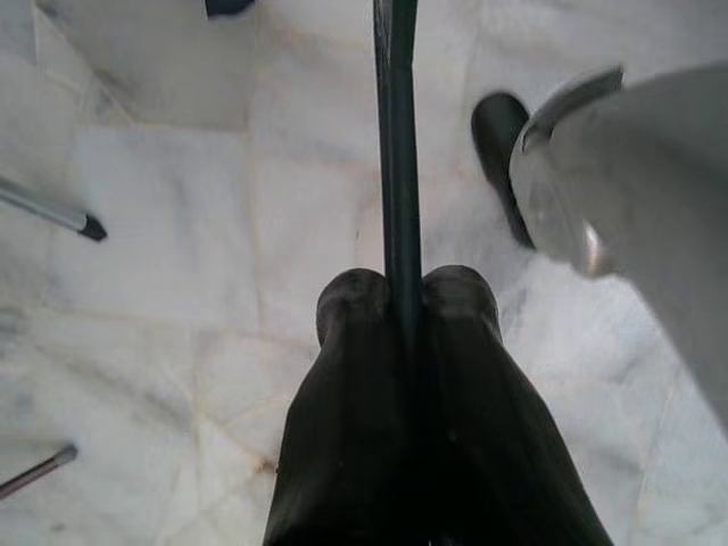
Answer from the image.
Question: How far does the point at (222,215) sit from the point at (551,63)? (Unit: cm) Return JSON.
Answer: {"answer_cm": 46.0}

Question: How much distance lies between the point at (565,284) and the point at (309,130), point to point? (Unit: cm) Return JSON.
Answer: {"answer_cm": 38.6}

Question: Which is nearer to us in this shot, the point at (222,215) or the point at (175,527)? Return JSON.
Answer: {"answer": "point at (222,215)"}

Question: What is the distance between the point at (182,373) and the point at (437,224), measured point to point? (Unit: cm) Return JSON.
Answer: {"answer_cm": 45.9}

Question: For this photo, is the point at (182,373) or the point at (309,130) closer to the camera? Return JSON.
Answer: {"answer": "point at (309,130)"}

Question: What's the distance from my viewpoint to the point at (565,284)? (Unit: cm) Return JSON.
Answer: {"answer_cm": 58.8}

